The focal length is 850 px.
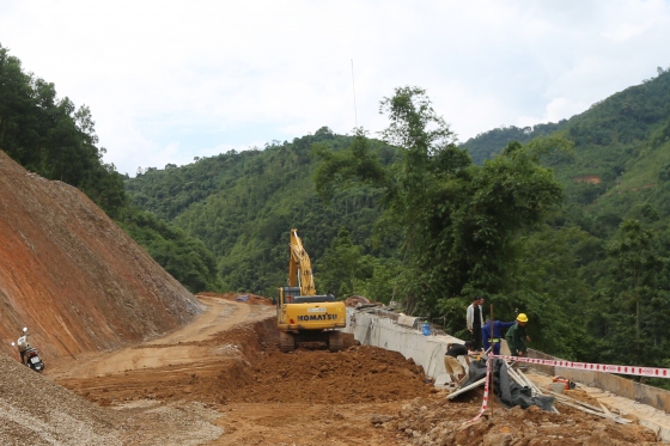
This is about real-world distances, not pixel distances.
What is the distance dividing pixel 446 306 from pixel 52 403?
17485 millimetres

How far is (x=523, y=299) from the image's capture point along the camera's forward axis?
96.7 feet

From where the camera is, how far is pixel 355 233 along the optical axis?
79446 mm

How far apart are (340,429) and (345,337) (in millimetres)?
12184

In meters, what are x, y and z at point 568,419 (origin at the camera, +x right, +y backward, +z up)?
(3.10, -11.57, -2.65)

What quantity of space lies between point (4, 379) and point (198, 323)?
2695 centimetres

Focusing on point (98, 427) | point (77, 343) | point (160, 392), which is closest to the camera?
point (98, 427)

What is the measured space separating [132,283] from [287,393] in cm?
2057

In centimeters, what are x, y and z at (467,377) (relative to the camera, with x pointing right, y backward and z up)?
(207, -1356, -246)

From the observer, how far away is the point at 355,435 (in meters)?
12.9

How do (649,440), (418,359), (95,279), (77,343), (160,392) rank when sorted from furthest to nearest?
(95,279), (77,343), (418,359), (160,392), (649,440)

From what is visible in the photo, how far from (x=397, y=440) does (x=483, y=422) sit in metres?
1.52

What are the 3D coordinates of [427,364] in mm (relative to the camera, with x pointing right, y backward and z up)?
(2226, -20793, -3469)

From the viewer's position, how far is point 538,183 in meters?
28.3

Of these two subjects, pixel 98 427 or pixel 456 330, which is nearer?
pixel 98 427

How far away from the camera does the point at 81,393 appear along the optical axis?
17298mm

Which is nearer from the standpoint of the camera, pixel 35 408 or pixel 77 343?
pixel 35 408

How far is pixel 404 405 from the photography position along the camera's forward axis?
14.4 m

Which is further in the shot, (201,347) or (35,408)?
(201,347)

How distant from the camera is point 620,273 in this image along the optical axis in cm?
4138

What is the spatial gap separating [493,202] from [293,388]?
41.6 ft

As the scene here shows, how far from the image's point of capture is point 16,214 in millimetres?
30884

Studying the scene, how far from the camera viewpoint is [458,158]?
31.6 metres
